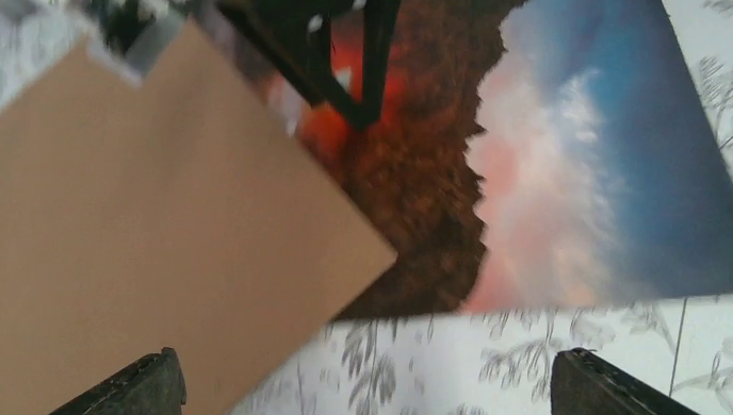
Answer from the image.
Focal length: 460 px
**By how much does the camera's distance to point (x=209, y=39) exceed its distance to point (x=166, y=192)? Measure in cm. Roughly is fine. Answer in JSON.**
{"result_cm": 6}

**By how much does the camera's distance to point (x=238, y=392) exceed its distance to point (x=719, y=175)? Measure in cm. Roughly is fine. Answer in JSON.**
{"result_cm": 4}

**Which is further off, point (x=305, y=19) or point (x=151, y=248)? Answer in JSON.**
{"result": "point (x=151, y=248)"}

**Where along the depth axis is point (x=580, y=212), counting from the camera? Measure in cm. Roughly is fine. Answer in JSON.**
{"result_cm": 20}

